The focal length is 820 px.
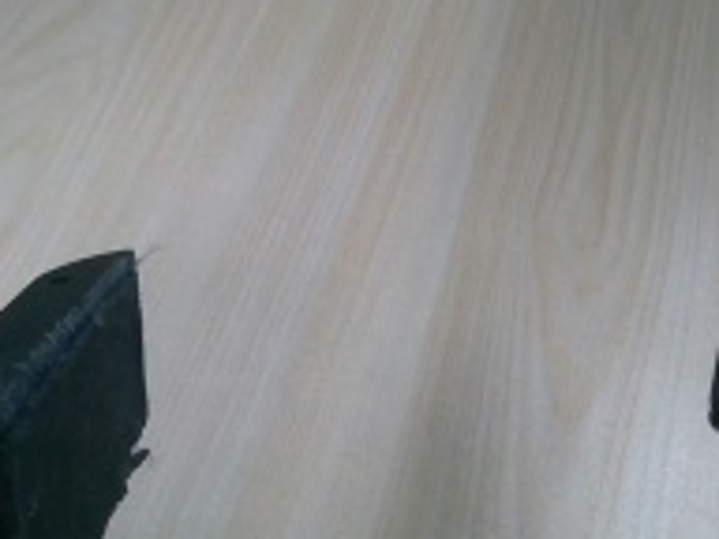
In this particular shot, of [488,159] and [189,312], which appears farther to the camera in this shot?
[488,159]

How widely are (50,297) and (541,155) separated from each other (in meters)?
0.18

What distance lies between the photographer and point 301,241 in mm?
220

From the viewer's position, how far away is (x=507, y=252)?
21.8 centimetres

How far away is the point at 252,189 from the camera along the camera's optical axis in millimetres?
230

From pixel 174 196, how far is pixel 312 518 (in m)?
0.10

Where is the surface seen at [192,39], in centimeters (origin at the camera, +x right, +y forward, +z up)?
(-5.5, 26.7, 7.6)

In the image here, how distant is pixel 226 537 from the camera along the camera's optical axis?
0.17 metres

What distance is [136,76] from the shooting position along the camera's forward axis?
256 mm

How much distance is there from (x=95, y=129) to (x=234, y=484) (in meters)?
0.12

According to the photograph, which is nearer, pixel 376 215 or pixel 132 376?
pixel 132 376

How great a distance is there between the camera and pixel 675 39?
270 millimetres

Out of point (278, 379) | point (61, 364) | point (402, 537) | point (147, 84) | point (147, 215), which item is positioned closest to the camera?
point (61, 364)

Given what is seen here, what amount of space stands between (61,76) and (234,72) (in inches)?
2.14

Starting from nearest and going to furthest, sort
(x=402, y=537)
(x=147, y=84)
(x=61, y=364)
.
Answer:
(x=61, y=364), (x=402, y=537), (x=147, y=84)

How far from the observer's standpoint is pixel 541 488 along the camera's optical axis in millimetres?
181

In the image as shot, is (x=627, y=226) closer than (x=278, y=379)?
No

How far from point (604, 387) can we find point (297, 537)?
80mm

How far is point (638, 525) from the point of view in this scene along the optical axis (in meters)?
0.18

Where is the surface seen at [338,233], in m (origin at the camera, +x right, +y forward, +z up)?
(-0.006, 0.221, 0.010)

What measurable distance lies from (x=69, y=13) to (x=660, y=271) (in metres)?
0.21

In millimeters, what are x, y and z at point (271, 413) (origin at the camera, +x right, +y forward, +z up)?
(-20, 191, -34)

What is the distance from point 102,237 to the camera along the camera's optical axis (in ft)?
0.72
